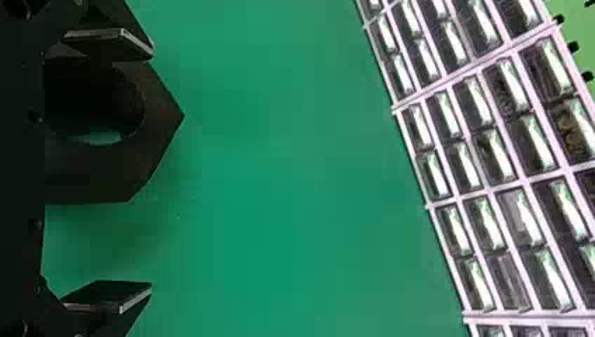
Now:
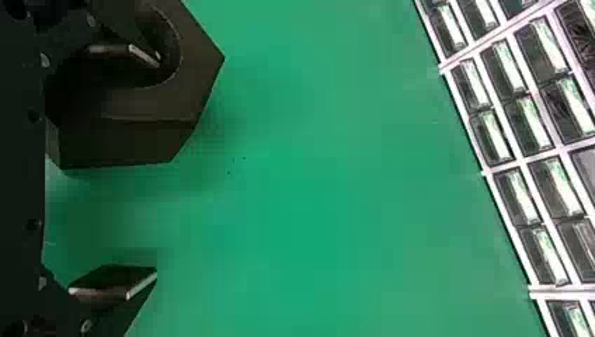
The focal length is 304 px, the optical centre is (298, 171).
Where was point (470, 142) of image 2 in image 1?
[416, 177]
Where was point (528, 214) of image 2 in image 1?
[462, 245]
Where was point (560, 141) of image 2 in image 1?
[487, 182]
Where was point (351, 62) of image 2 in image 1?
[310, 102]
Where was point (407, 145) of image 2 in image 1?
[358, 179]
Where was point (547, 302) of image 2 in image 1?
[478, 327]
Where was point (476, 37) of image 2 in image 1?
[422, 85]
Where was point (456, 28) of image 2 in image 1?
[407, 76]
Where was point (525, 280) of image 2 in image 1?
[460, 306]
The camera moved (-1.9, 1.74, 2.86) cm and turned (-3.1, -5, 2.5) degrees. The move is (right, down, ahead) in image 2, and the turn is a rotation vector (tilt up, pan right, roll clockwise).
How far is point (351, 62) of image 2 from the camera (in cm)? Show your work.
In image 1: (310, 102)
Lens distortion: small
With the camera's turn undone = (310, 102) rotated by (3.1, 5, -2.5) degrees = (334, 83)
Disparity in y = 83 - 62 = 21 px
Pixels from centre = 83 - 171 = -88 px
Depth = (focal length · move down - pixels from centre · move ahead) / disparity = (304 · 1.74 - (-88) · 2.86) / 21 = (528.96 - (-251.68)) / 21 = 780.64 / 21 = 37.2 cm
